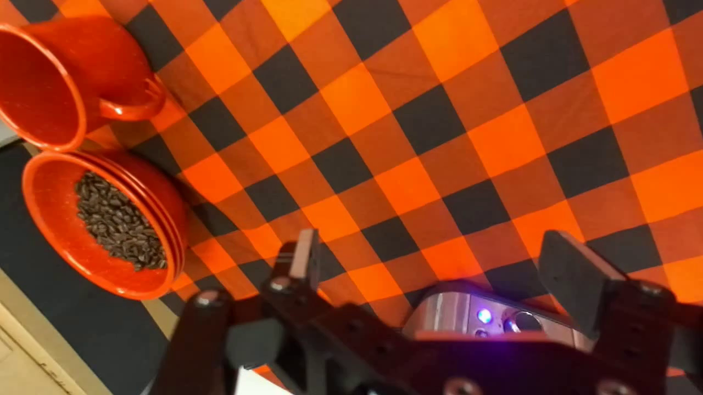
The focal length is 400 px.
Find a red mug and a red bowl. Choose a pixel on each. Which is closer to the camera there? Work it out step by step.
Red mug: pixel (110, 65), depth: about 29.8 cm
Red bowl: pixel (40, 202), depth: about 38.8 cm
Depths: 29.8 < 38.8
Answer: red mug
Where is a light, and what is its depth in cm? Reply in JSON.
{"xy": [484, 315], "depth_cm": 31.6}
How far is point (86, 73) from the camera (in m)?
0.280
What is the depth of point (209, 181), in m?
0.382
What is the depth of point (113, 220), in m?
0.395
